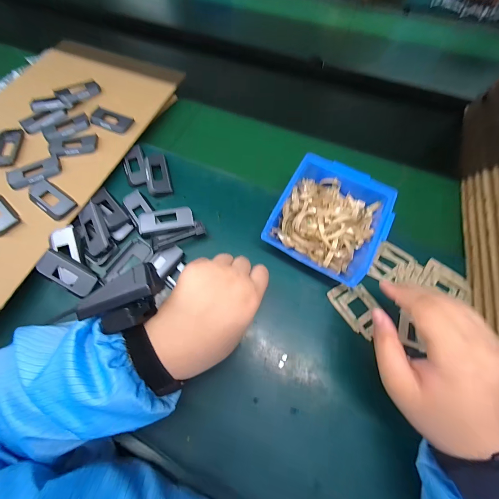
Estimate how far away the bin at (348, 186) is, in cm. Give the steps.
Edges: (285, 187), (384, 241)
Actual size ≈ 14.8 cm
Size in pixels = √((384 − 285)² + (241 − 187)²) = 113 px
Focal length ≈ 260 px
Depth = focal length × actual size / size in pixels = 260 × 14.8 / 113 = 34.1 cm
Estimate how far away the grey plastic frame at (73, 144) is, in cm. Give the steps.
Edges: (48, 149), (98, 142)
Actual size ≈ 8.0 cm
Size in pixels = √((98 − 48)² + (149 − 142)²) = 50 px
Depth = focal length × actual size / size in pixels = 260 × 8.0 / 50 = 41.6 cm
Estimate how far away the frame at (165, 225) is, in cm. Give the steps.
Edges: (138, 225), (193, 217)
Actual size ≈ 7.9 cm
Size in pixels = √((193 − 138)² + (225 − 217)²) = 56 px
Depth = focal length × actual size / size in pixels = 260 × 7.9 / 56 = 36.7 cm
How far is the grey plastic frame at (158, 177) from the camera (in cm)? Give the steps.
Edges: (152, 154), (161, 196)
Actual size ≈ 6.7 cm
Size in pixels = √((161 − 152)² + (196 − 154)²) = 43 px
Depth = focal length × actual size / size in pixels = 260 × 6.7 / 43 = 40.5 cm
